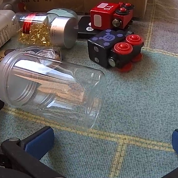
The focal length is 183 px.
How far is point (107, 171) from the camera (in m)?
0.132
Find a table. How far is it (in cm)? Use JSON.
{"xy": [168, 78], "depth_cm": 19.9}
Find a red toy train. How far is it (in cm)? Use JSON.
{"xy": [110, 15], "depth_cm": 22.0}
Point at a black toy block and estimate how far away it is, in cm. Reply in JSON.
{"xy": [116, 49], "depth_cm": 18.5}
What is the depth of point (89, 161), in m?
0.137
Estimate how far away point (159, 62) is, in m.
0.215
